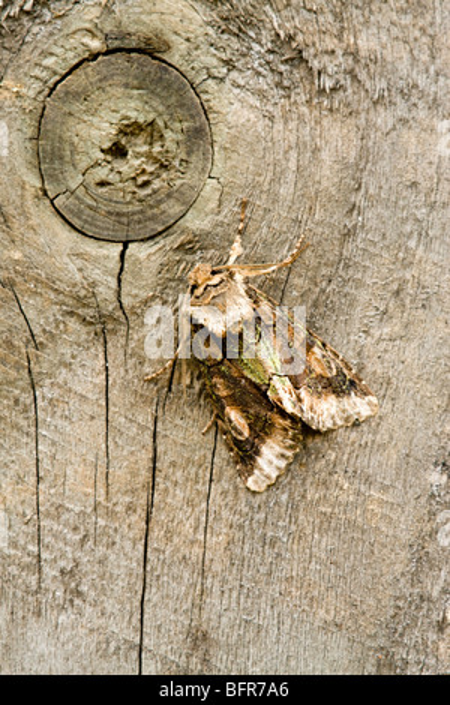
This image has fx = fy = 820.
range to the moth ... 88mm
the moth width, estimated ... 19mm
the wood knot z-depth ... 80mm
